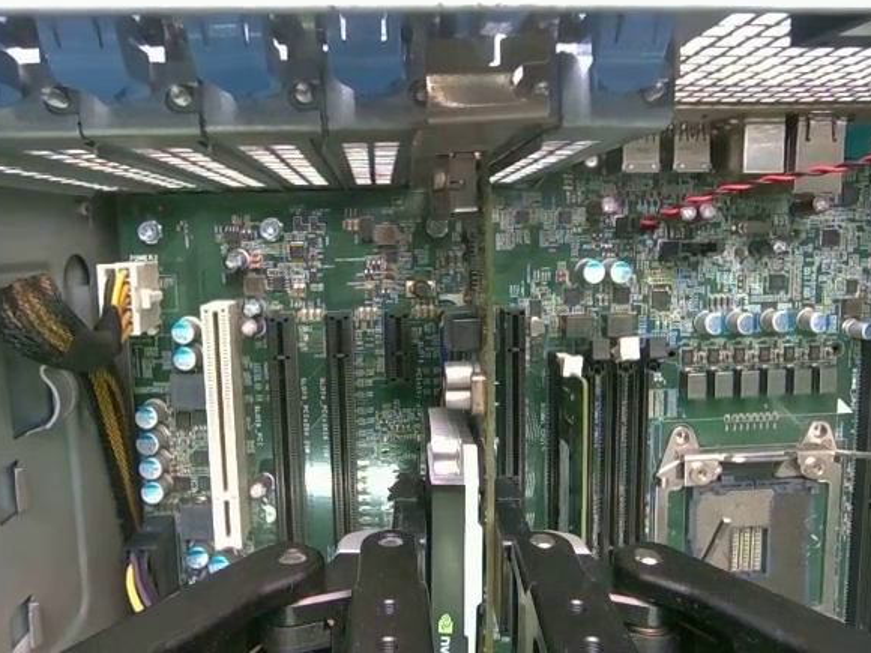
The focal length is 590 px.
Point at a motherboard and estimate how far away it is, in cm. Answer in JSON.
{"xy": [679, 329], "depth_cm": 22.3}
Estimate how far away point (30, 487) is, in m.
0.162
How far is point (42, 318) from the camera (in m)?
0.141
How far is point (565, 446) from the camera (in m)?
0.210
